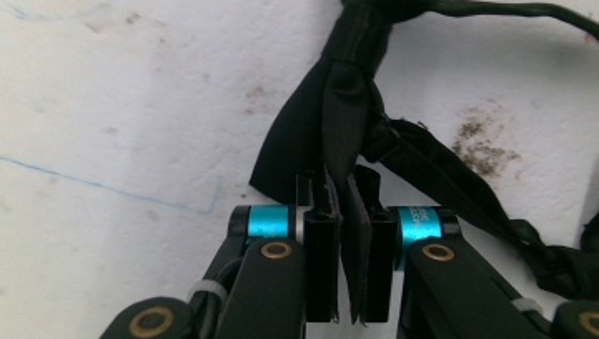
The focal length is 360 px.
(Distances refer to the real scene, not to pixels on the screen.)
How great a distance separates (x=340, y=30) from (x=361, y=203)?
0.140ft

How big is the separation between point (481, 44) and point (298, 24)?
2.45 inches

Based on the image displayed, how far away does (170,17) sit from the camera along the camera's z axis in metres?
0.131

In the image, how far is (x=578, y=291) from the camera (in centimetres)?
10.2

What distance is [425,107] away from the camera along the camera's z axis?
121 millimetres

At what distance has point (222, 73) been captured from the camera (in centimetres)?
12.8

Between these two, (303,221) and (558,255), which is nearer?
(303,221)

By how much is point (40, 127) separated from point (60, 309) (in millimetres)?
67

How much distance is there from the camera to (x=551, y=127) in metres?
0.116

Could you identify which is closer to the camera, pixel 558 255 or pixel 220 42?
pixel 558 255

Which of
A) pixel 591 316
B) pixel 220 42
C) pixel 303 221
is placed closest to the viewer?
pixel 591 316

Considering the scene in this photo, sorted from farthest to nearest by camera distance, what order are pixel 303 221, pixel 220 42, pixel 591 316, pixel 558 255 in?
pixel 220 42 → pixel 558 255 → pixel 303 221 → pixel 591 316

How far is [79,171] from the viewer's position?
0.427ft

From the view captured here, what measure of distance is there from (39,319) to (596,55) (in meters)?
0.211

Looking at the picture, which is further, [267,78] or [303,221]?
[267,78]

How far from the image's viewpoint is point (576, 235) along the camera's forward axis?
113 millimetres

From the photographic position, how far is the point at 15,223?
0.429 ft

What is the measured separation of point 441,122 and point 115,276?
0.408 ft

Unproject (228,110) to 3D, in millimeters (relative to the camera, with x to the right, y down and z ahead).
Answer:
(-25, -21, 127)

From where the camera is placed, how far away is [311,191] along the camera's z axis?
0.088 meters

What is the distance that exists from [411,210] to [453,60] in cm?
6.9

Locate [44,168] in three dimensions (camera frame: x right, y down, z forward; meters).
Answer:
(-0.094, 0.000, 0.131)

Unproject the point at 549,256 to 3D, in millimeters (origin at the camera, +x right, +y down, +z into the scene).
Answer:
(75, 26, 106)
